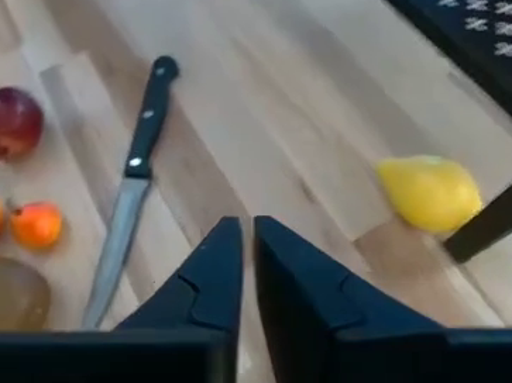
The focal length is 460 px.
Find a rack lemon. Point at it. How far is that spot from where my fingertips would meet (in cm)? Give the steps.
Where the fingertips would meet: at (255, 233), depth ≈ 10.9 cm
Rack lemon: at (430, 193), depth ≈ 26.3 cm
Ahead = object depth − fingertip depth = 26.3 − 10.9 = 15.4 cm
Right of the fingertips ≈ 11.6 cm
Down from the fingertips ≈ 0.3 cm
Total distance = √(ahead² + right² + down²) = √(15.4² + 11.6² + 0.3²) = 19.3 cm
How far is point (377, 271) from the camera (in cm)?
27.6
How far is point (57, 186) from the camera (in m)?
0.331
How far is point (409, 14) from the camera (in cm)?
20.1
